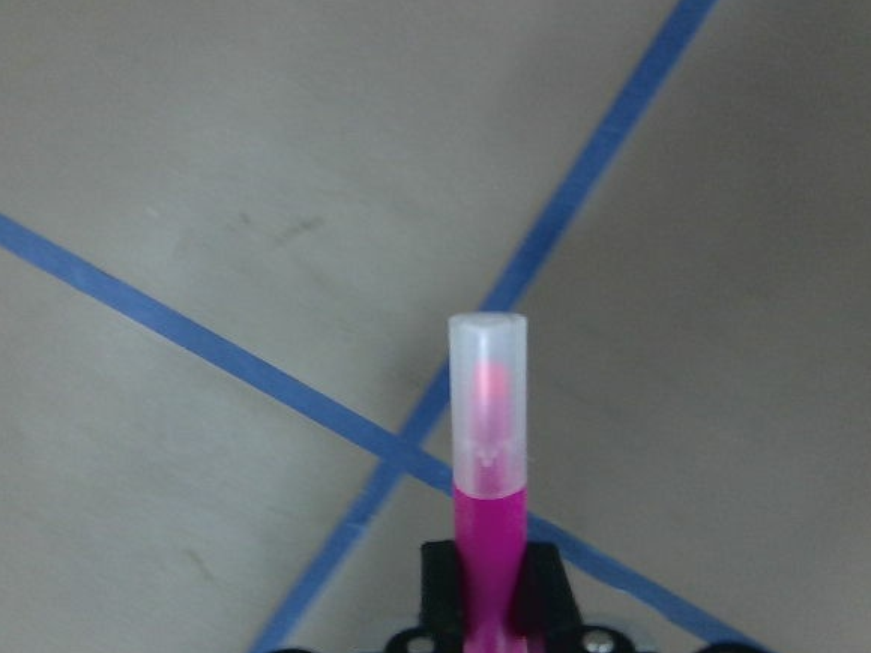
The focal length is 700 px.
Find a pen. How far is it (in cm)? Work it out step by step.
Position in the image: (488, 341)
Edge pixels: (455, 502), (524, 502)
Apparent size = 524 - 455 = 69 px
Real size: about 1.5 cm
Depth = focal length * real size / apparent size = 700 * 1.5 / 69 = 15.2 cm
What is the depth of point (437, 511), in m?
0.25
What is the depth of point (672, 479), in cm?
25.1
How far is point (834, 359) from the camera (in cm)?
24.0
